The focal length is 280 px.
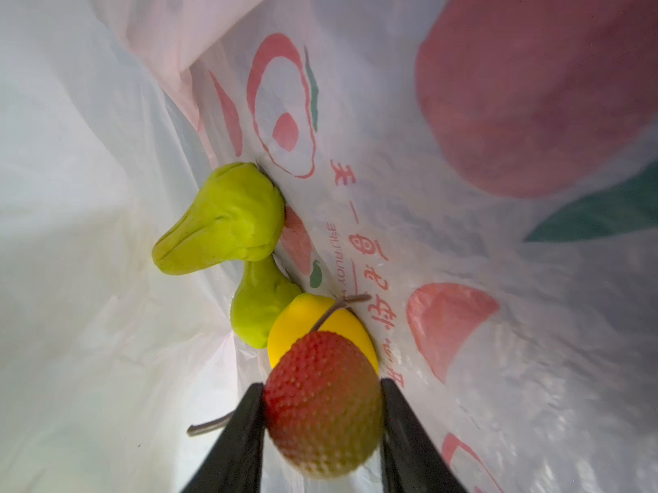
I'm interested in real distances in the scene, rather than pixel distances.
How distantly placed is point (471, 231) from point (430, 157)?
0.085ft

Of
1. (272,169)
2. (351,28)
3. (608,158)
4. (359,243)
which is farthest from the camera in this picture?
(272,169)

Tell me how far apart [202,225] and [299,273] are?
85mm

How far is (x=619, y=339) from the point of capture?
7.3 cm

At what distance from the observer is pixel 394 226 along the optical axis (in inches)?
4.65

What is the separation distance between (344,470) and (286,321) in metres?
0.11

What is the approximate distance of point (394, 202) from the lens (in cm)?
11.1

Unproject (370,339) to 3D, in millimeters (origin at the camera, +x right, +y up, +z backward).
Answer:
(26, -55, -180)

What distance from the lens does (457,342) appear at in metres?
0.12

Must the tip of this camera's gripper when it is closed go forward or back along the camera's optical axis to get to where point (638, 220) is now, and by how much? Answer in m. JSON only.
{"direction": "back", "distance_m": 0.035}

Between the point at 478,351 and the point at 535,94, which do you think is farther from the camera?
the point at 478,351

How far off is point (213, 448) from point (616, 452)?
11.4 cm

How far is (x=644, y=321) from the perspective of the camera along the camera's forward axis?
0.222ft

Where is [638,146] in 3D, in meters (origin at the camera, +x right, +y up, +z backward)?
(0.059, 0.018, -0.055)

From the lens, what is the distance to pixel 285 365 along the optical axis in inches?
3.54

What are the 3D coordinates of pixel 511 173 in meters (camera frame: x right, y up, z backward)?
(0.048, 0.018, -0.074)

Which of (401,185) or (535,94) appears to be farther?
(401,185)

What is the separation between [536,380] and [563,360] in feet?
0.05

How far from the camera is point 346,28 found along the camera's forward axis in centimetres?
9.0

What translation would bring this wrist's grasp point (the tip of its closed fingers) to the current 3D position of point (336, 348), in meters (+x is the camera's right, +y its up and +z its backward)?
(0.008, 0.017, 0.005)

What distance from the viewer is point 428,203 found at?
0.324ft

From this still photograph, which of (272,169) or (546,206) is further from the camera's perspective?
(272,169)

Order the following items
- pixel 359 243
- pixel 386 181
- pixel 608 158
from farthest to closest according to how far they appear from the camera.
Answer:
pixel 359 243 → pixel 386 181 → pixel 608 158

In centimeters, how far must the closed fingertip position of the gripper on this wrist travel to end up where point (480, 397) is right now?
7.5

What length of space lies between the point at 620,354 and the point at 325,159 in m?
0.12

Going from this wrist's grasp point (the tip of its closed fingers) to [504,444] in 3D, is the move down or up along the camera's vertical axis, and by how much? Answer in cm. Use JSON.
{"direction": "down", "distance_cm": 3.0}

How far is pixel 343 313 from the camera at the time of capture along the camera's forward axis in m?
0.18
